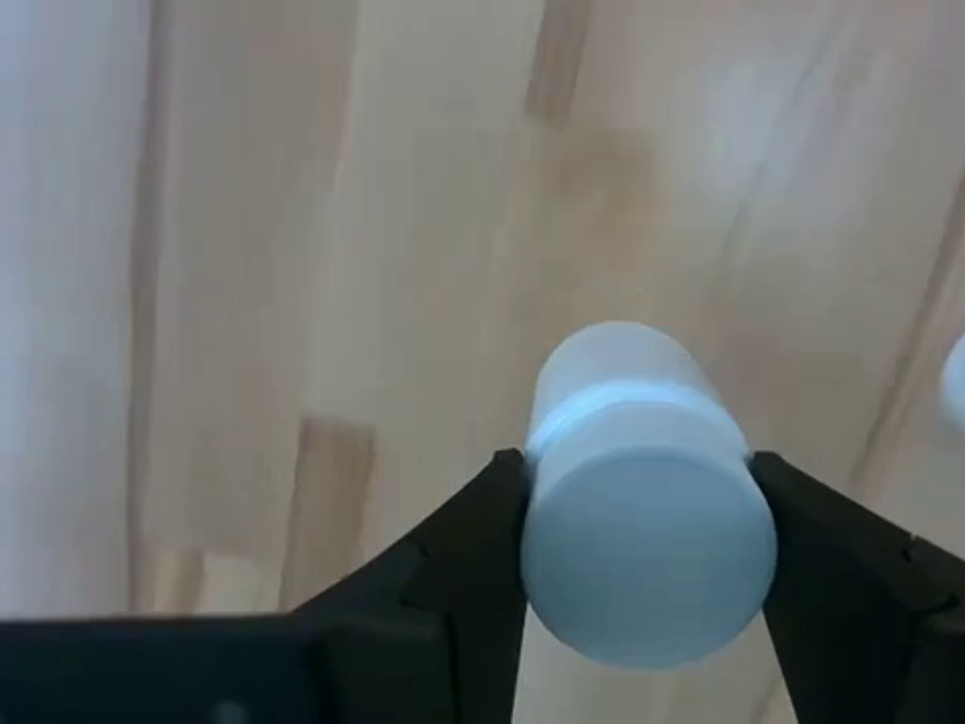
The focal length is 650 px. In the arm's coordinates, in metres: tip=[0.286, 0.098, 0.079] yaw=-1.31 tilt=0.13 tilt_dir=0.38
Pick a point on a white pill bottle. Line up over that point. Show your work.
White pill bottle: pixel (646, 501)
Going straight down, the gripper lands at: (639, 481)
Error right in the image: about -0.001 m
Error up in the image: about 0.005 m (measured in the arm's xy plane; from this camera angle, the point appears below the landing spot)
Image right, in the arm's axes = (cos(yaw), sin(yaw)) = (cos(-1.31), sin(-1.31)) = (0.258, -0.966)
Image up, in the arm's axes = (-sin(yaw), cos(yaw)) = (0.966, 0.258)
Move = error right * image right + error up * image up = -0.001 * (0.258, -0.966) + 0.005 * (0.966, 0.258) = (0.005, 0.002) m
Target = tip + move = (0.286, 0.098) + (0.005, 0.002) = (0.291, 0.100) m
Length of the move = sqrt(0.005^2 + 0.002^2) = 0.005 m
Lined up before the move (within 0.02 m)? 0.005 < 0.02, so yes
